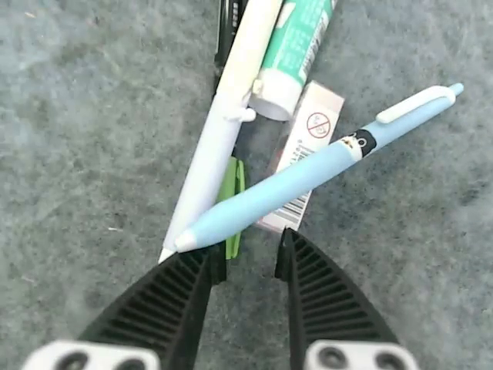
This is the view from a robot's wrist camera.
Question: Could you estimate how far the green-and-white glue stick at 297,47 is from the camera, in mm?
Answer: 125 millimeters.

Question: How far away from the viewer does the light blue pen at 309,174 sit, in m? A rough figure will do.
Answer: 0.12 meters.

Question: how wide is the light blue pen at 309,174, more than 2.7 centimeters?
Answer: No.

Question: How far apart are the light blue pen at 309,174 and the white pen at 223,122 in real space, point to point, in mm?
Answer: 34 millimeters.

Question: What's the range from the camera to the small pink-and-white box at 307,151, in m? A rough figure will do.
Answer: 0.13 meters.

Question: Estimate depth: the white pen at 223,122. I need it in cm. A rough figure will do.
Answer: 12 centimeters.

